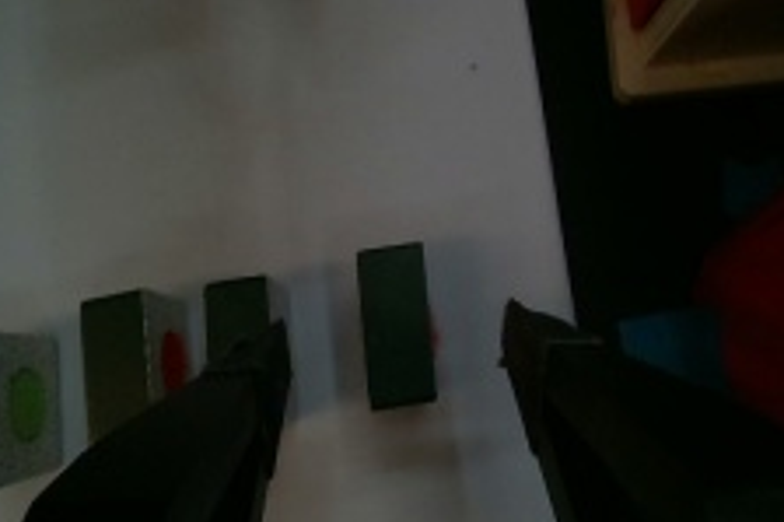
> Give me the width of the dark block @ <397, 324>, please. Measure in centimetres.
1.9cm.
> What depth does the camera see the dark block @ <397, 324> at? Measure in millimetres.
170mm.
